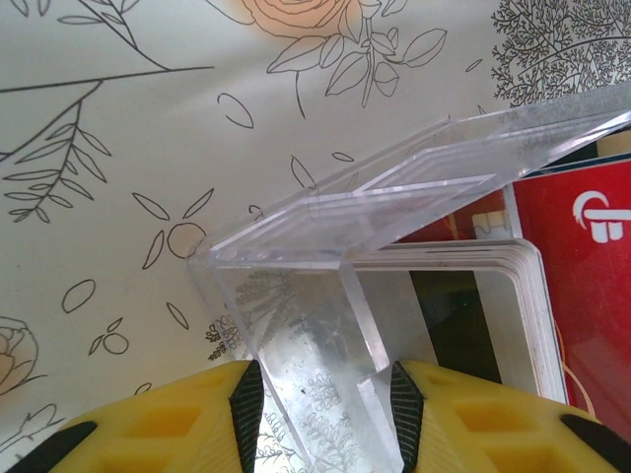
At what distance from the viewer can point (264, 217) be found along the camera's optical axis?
10.2 centimetres

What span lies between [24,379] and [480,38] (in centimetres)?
16.2

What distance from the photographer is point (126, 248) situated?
8.7cm

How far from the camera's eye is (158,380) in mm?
93

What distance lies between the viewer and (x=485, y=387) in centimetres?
7.2

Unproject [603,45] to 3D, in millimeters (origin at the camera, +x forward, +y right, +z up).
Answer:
(166, 124, 83)

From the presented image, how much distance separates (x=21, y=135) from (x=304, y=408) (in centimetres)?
9.8

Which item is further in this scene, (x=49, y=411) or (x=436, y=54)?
(x=436, y=54)

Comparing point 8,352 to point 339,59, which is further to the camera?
point 339,59

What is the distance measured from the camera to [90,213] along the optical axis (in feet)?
0.27

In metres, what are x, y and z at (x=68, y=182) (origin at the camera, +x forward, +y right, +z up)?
(0.080, -0.053, 0.011)

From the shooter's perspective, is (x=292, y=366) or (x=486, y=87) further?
(x=486, y=87)

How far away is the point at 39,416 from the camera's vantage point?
0.08 metres

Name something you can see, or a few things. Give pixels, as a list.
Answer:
- clear card holder (395, 186)
- red card (581, 296)

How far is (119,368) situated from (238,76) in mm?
75

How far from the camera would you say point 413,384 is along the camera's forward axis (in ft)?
0.24

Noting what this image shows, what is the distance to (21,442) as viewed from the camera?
0.08 metres

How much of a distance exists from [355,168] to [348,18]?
4.1 cm
